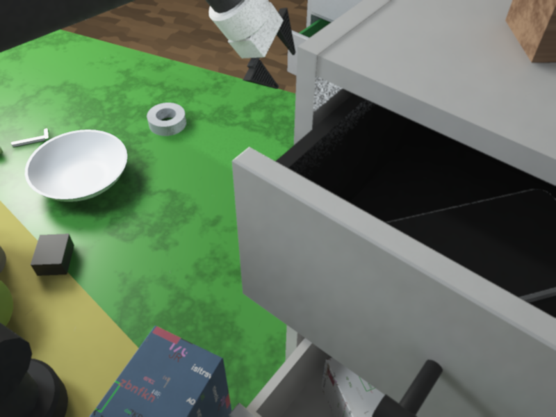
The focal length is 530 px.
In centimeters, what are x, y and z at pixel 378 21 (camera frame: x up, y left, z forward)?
(10.2, -5.5, 28.5)

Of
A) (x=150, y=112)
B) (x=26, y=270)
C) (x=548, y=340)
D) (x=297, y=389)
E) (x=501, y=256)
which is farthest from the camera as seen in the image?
(x=150, y=112)

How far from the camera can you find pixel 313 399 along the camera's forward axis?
0.532m

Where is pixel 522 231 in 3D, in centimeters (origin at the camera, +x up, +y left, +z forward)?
(-1.5, -15.8, 33.9)

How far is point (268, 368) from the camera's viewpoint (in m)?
0.570

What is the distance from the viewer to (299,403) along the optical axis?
529 millimetres

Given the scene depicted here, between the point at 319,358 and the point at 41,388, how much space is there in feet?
0.907

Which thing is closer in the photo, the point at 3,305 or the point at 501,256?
the point at 501,256

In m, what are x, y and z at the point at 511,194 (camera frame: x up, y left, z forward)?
(0.010, -0.160, 0.361)

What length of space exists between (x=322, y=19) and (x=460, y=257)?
146.4 centimetres

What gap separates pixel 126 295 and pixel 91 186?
19.3 centimetres

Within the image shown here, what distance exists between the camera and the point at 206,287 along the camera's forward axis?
0.638 m

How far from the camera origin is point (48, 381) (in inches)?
20.54

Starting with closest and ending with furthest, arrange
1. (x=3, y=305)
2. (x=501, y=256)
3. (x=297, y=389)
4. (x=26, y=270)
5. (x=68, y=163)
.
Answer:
(x=501, y=256) < (x=297, y=389) < (x=3, y=305) < (x=26, y=270) < (x=68, y=163)

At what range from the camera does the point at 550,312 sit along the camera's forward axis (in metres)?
0.309

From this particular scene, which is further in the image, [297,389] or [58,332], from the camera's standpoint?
[58,332]

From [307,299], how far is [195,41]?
8.462 ft

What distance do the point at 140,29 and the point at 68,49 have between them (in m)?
1.883

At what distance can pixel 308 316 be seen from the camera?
280mm

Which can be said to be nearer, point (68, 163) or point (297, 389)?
point (297, 389)

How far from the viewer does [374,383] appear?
27.8cm

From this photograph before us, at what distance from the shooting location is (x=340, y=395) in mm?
474

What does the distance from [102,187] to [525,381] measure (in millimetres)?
606
